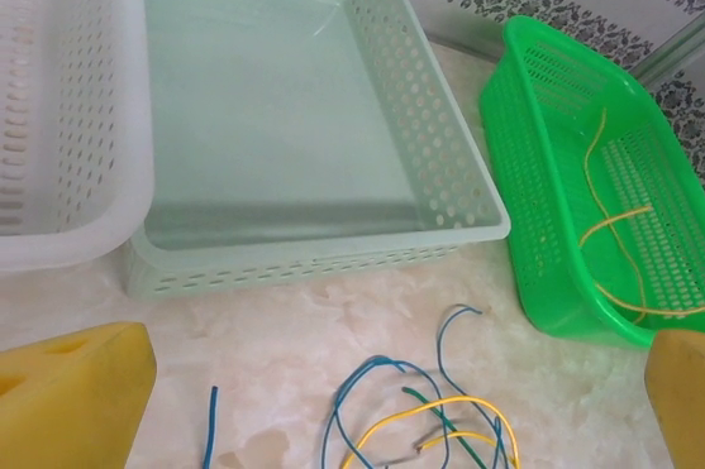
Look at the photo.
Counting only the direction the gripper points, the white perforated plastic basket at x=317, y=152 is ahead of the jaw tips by 309 millimeters.
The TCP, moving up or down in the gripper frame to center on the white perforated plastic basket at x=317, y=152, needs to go 97 millimeters down.
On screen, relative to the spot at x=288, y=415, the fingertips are higher.
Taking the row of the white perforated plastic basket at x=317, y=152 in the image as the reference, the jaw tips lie below it.
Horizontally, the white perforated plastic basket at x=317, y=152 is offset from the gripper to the left.
